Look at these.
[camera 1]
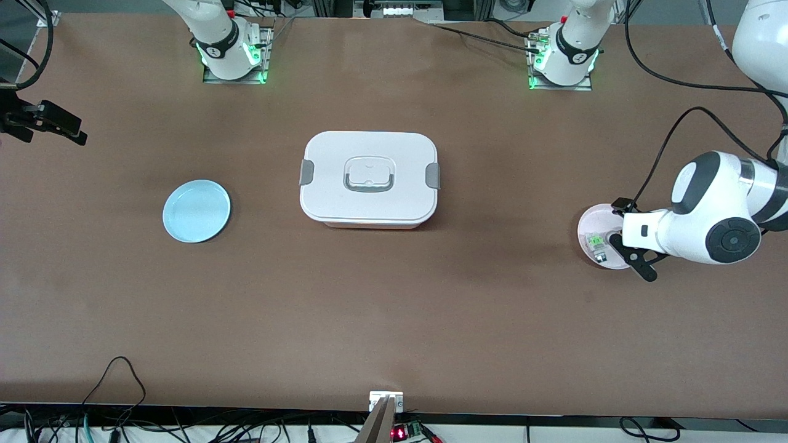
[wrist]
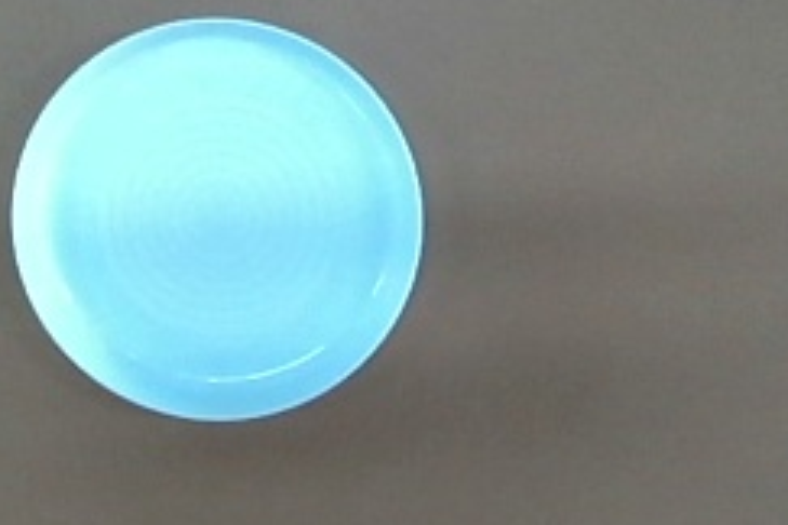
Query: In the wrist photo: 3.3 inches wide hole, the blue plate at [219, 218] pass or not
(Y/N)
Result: N
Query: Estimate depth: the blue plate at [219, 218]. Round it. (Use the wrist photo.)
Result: Its depth is about 23 inches.
